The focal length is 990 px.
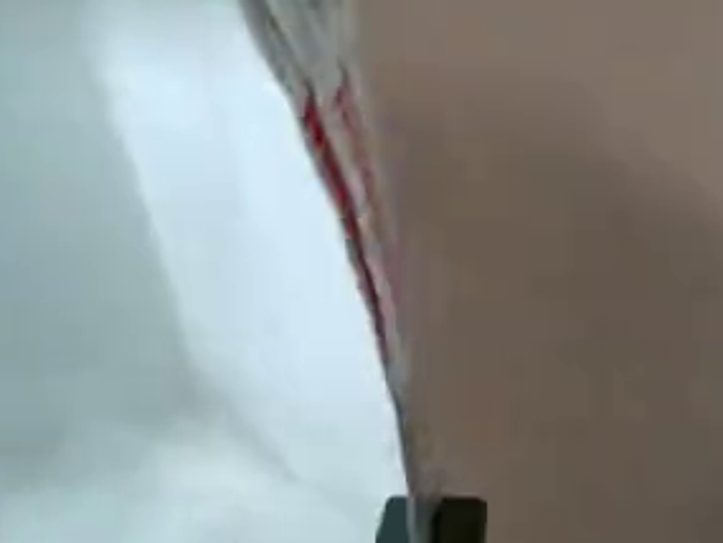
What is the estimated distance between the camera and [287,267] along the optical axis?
0.134 metres

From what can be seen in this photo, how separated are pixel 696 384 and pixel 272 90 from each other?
0.688 ft

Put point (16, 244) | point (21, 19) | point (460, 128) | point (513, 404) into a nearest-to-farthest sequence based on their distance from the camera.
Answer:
1. point (21, 19)
2. point (16, 244)
3. point (460, 128)
4. point (513, 404)

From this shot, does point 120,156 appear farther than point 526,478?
No

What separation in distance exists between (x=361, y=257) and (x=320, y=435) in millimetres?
47

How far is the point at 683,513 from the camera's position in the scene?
0.298m

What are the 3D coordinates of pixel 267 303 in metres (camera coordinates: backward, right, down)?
(-0.140, -0.013, 0.004)

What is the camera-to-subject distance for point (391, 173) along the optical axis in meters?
0.290

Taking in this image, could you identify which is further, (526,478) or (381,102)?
(526,478)

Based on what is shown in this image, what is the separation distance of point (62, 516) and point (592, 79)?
0.177 metres

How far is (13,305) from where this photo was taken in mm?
154

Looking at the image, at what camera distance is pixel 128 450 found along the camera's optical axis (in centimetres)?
16.4

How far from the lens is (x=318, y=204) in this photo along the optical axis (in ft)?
0.403

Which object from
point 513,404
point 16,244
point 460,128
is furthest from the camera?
point 513,404

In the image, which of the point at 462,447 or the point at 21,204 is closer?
the point at 21,204

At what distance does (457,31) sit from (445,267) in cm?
6.9

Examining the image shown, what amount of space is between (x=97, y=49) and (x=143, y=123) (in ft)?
0.036

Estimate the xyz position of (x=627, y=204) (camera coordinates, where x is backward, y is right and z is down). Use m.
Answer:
(-0.275, 0.076, -0.019)

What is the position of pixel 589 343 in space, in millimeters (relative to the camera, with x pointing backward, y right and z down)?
(-290, 68, 22)

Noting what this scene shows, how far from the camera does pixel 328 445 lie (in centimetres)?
14.8

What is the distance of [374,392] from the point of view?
13.5 cm

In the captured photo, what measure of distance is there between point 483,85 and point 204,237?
154mm

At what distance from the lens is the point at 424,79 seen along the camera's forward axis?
0.280 m
